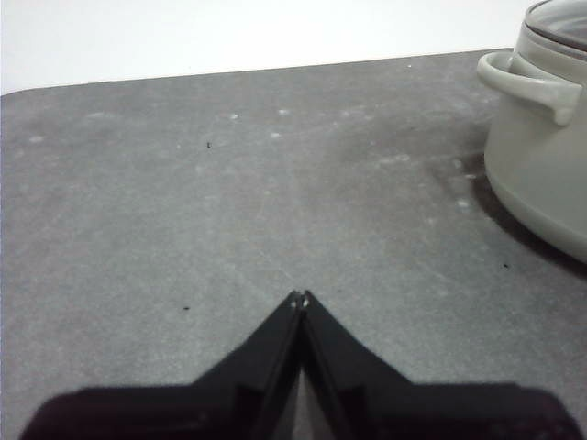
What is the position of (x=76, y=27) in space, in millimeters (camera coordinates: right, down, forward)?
(-337, -290, 629)

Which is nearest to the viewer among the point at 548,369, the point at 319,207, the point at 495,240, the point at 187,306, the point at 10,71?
the point at 548,369

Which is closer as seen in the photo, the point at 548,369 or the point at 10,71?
the point at 548,369

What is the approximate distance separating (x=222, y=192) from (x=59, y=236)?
137mm

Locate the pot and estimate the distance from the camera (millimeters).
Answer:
[541, 156], 264 millimeters

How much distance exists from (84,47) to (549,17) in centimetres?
63.0

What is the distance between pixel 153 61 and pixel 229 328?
56.0cm

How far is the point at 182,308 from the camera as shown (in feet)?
0.90

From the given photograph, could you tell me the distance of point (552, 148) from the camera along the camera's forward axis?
256 millimetres

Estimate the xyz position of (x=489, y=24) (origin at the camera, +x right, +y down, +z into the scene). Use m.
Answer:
(0.325, -0.338, 0.720)

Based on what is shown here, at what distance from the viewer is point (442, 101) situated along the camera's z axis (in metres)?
0.54

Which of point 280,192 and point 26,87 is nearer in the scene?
point 280,192

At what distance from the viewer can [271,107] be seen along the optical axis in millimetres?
553

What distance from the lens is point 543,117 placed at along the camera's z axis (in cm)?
25.5

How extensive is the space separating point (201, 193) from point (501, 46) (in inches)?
25.36

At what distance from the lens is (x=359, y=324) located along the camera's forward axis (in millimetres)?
257

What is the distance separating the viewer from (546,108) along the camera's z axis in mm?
250

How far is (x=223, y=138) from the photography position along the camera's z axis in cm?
48.0
